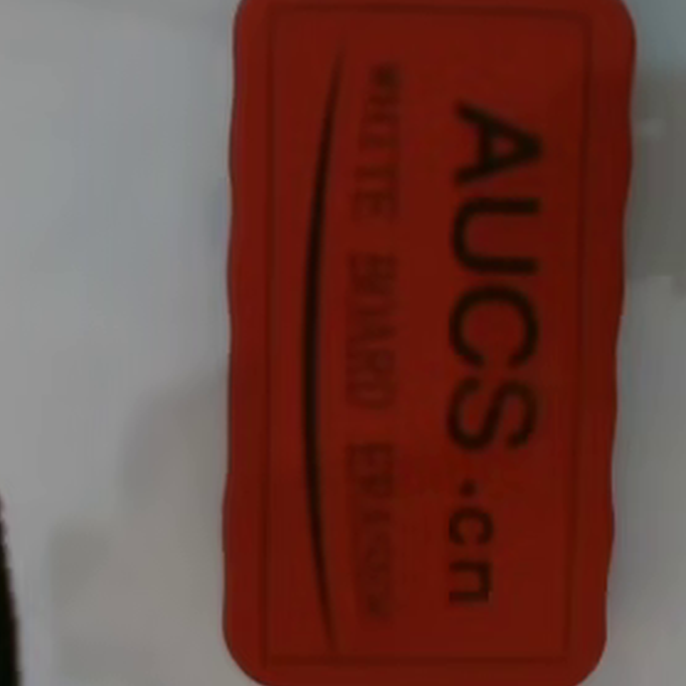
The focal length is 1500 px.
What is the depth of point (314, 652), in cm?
22.6
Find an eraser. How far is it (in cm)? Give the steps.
Pixel: (425, 317)
Opposite edges: (230, 322), (617, 332)
Size in pixels = √((617 - 230)² + (332 - 322)²) = 387 px
True size ≈ 5.7 cm
Distance = focal length · true size / size in pixels = 1500 · 5.7 / 387 = 22.1 cm
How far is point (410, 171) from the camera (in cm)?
21.9
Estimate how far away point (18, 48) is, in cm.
23.2
